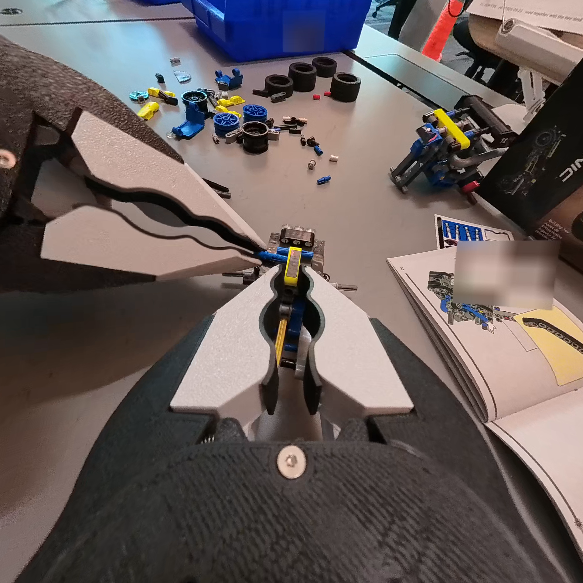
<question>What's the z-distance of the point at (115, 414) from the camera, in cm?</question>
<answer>6.2 centimetres.</answer>
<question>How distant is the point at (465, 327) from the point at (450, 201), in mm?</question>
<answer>166 millimetres.</answer>
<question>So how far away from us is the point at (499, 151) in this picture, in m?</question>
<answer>0.240 metres.</answer>
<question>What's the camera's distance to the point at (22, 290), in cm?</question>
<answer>9.4 centimetres.</answer>
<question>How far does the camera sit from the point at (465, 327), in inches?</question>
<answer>6.9 inches.</answer>
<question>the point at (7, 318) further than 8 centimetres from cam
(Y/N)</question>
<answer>Y.</answer>
